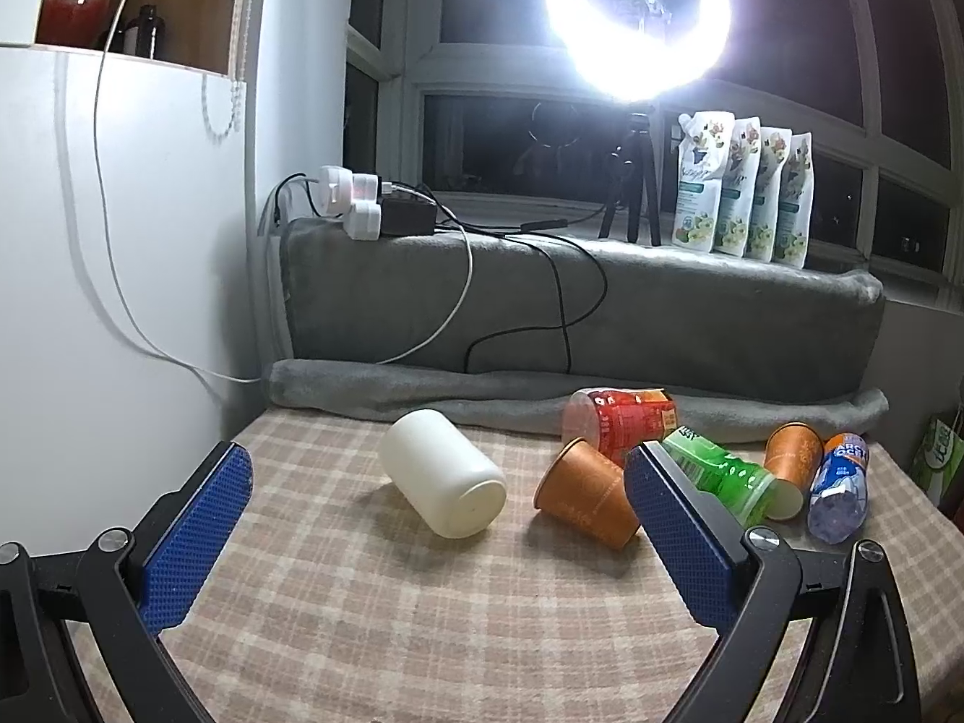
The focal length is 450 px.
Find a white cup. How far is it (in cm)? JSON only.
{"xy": [444, 473], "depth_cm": 30.6}
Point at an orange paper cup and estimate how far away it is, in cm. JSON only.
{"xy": [585, 502], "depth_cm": 30.0}
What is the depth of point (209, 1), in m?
0.404
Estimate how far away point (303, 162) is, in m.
0.615
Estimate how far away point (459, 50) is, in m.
1.049
